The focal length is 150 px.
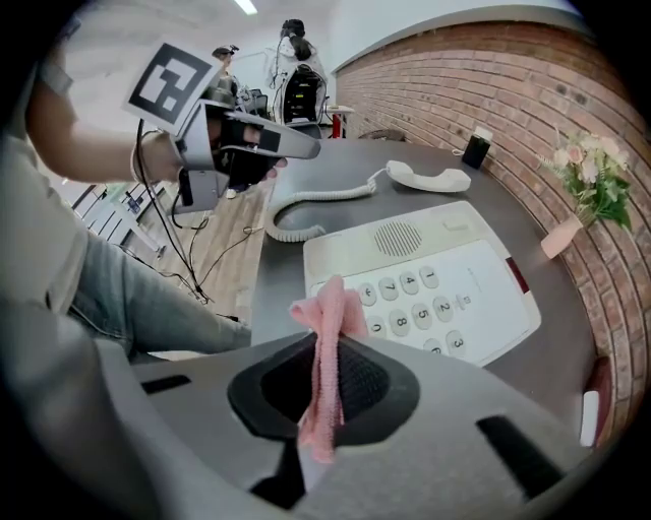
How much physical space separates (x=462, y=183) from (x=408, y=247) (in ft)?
0.926

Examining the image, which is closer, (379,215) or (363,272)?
(363,272)

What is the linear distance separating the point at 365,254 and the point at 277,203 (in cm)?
17.1

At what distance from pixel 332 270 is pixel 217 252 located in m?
1.403

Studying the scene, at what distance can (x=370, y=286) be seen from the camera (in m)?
0.126

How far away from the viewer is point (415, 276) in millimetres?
120

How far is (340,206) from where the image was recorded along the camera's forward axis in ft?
0.798

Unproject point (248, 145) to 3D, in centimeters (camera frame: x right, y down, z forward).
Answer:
(-7.6, -10.5, 11.8)

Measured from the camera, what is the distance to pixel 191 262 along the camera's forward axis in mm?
1113

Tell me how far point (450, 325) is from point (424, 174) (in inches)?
15.29

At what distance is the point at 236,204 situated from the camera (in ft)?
4.950

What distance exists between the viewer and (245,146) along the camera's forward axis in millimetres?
116

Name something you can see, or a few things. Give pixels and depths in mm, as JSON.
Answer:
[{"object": "pink cloth", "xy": [329, 314], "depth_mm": 105}, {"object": "desk phone", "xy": [426, 272], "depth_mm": 119}]

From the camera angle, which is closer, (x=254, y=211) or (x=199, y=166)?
(x=199, y=166)

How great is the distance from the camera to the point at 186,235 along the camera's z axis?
1.298m

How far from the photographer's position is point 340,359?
0.304 feet

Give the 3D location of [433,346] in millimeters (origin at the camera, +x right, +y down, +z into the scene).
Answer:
(77, 66, 88)

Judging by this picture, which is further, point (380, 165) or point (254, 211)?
point (254, 211)
